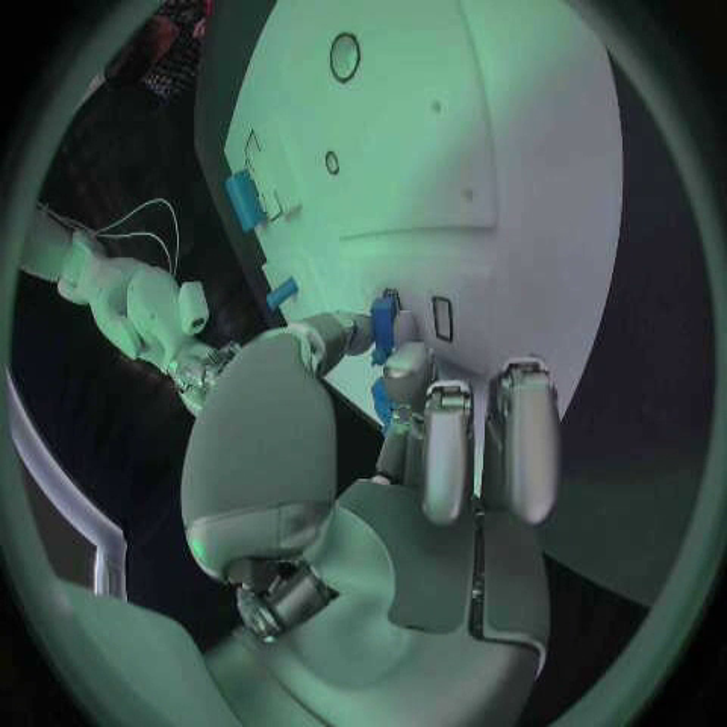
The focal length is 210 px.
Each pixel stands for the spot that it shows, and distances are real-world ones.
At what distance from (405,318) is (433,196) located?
5.8cm

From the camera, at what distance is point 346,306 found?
0.18m

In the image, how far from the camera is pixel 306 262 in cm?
19.8

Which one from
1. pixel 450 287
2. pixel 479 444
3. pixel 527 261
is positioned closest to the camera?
pixel 527 261

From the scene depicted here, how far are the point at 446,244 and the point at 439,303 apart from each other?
0.089 feet

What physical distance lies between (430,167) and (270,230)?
22.8cm

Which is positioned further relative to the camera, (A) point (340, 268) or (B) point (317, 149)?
(A) point (340, 268)

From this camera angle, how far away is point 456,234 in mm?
85

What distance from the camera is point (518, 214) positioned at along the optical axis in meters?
0.06

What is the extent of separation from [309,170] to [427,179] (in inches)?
3.77

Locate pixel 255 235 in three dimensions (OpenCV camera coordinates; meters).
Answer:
(-0.178, -0.163, 0.275)

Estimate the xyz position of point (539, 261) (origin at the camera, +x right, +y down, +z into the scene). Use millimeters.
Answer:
(73, -34, 63)

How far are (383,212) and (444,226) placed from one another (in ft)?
0.12

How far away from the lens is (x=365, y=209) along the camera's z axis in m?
0.11

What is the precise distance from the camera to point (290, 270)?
23.4 centimetres

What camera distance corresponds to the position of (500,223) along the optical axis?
6.8 centimetres

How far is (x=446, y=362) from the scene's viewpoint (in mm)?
128

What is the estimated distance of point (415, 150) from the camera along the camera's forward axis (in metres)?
0.07

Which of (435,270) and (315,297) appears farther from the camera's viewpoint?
(315,297)

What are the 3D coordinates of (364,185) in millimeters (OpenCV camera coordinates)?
(-1, -80, 99)

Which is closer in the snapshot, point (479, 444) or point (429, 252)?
point (429, 252)

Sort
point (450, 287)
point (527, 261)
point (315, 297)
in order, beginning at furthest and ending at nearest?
point (315, 297), point (450, 287), point (527, 261)

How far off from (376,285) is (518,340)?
0.310 feet
